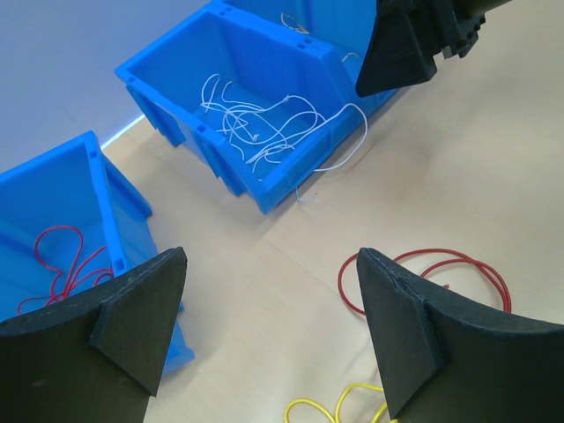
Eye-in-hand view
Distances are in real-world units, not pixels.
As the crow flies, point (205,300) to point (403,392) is twenty-eight centimetres.
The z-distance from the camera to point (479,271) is thirty-two centimetres.
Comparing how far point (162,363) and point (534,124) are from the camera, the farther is point (534,124).
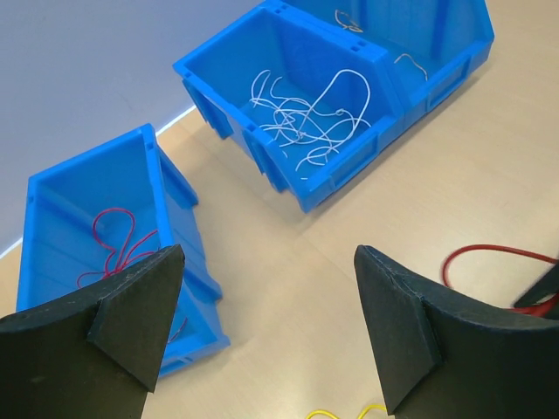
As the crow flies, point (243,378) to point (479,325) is thirty-one centimetres.
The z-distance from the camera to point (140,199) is forty-four centimetres.
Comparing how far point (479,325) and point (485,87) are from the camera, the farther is point (485,87).
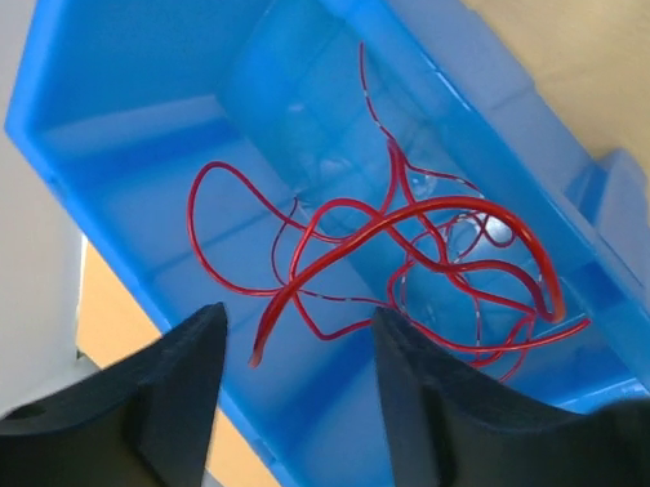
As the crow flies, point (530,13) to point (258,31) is thirteen centimetres.
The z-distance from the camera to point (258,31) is twenty-five centimetres.
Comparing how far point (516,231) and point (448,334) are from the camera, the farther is point (448,334).
